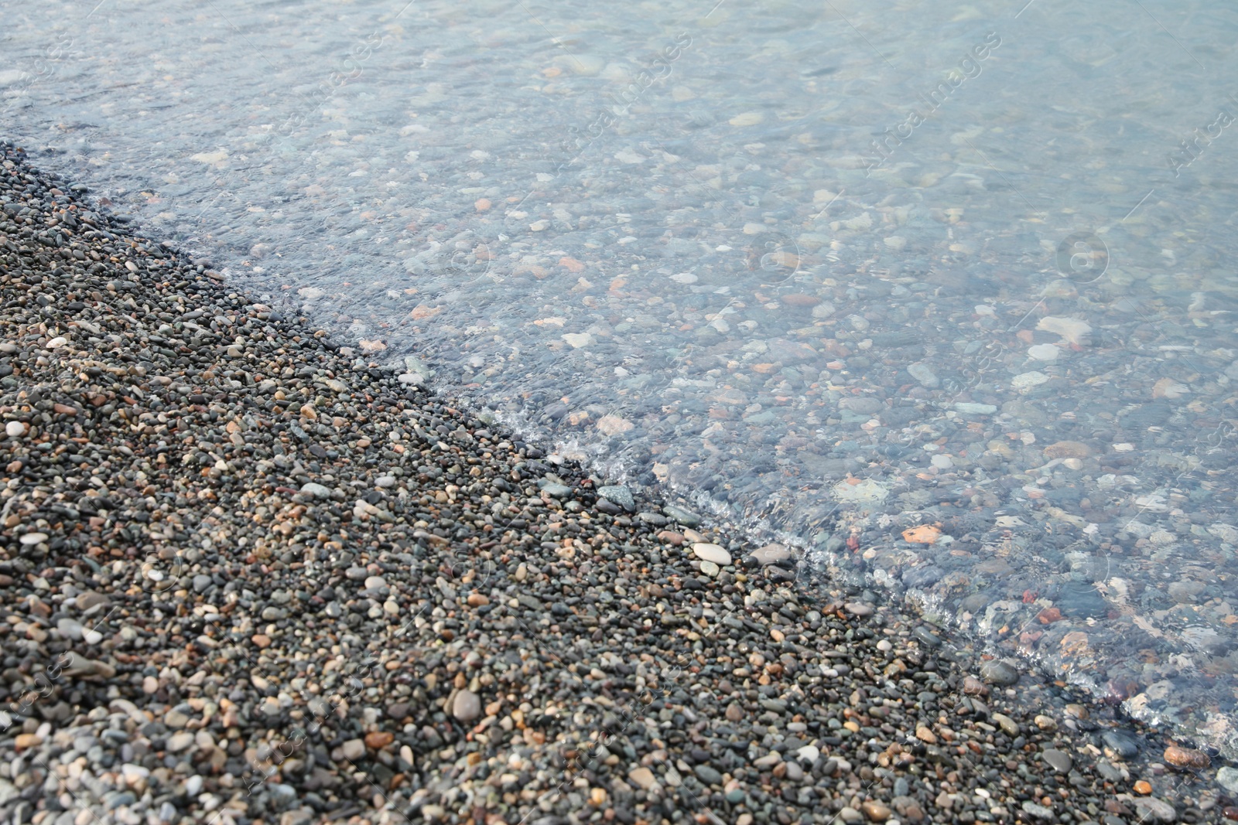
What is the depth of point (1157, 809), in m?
2.86
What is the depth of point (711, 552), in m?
3.59
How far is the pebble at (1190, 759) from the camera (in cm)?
306.1
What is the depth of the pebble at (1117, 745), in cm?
307.2
